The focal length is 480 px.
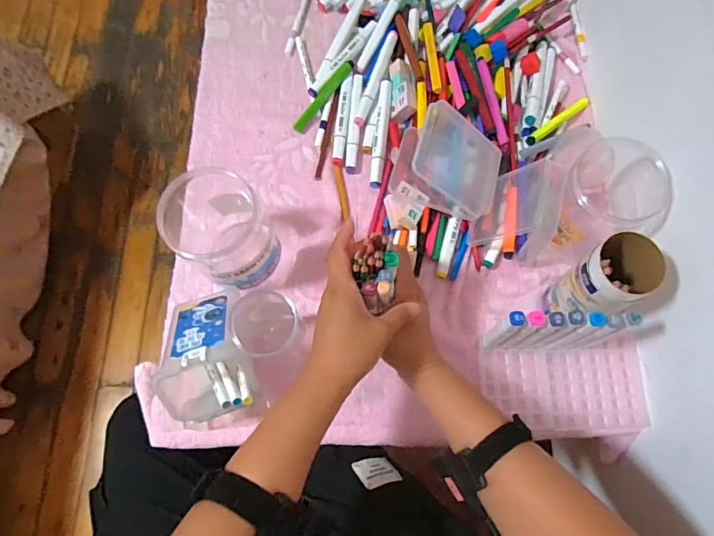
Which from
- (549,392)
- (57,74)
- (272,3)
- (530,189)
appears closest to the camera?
(549,392)

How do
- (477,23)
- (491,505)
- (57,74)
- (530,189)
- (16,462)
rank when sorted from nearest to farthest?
(491,505), (530,189), (477,23), (16,462), (57,74)

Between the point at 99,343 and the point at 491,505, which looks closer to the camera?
the point at 491,505

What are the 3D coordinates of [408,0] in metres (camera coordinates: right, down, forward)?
(0.082, -0.413, 0.731)

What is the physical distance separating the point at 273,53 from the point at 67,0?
50.93 inches

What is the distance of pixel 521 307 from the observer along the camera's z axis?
0.588 metres

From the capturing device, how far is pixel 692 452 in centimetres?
43.8

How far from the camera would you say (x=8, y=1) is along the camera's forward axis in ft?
5.185

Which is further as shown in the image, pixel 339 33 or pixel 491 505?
pixel 339 33

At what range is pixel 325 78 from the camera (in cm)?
69.6

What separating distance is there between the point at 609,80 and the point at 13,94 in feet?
3.820

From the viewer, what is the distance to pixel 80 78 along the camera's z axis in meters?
1.460

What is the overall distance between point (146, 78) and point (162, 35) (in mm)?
166

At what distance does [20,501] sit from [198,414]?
870 mm

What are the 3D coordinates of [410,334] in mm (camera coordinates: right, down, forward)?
(54, 66, 472)

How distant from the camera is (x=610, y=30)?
625 millimetres

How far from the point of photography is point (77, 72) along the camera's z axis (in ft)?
4.815

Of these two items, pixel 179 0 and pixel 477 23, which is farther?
pixel 179 0

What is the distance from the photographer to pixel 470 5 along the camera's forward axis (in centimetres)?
69.4

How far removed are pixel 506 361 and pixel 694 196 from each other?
0.874ft

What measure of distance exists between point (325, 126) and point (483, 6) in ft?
1.003

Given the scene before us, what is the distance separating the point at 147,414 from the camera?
58.4cm

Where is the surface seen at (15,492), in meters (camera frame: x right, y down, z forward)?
(-0.721, 0.477, 1.076)
